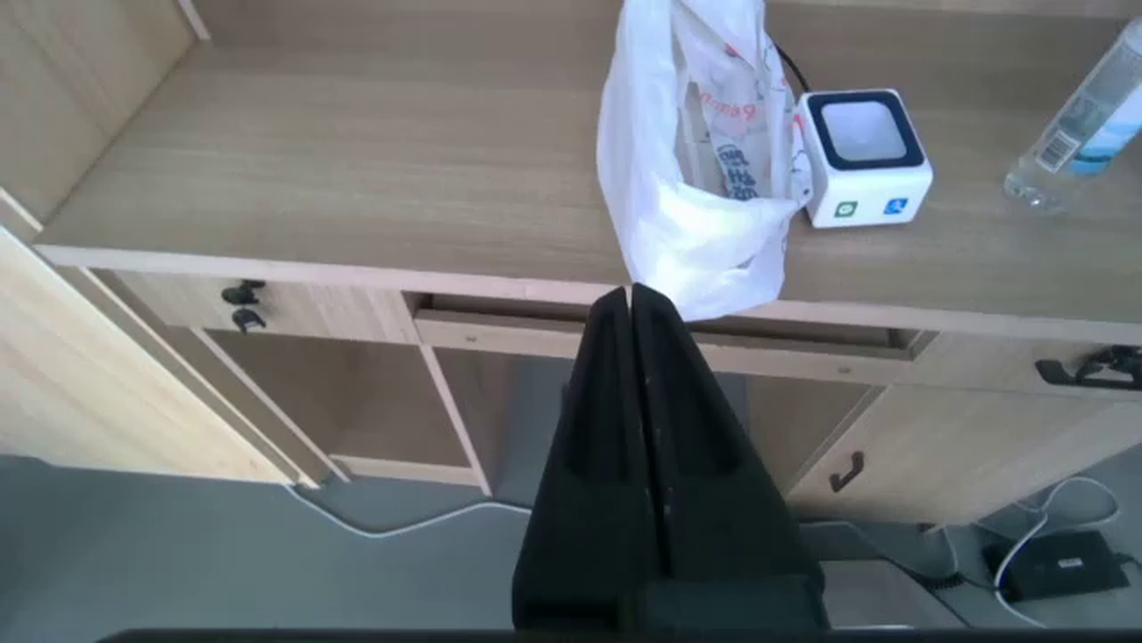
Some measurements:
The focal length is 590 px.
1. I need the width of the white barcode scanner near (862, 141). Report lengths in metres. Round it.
0.10 metres
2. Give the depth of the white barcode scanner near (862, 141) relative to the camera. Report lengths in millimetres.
525 millimetres
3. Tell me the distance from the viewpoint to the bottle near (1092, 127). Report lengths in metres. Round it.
0.49 metres
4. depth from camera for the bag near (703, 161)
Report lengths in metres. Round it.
0.58 metres
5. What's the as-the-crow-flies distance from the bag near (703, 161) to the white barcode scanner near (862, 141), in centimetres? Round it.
14 centimetres
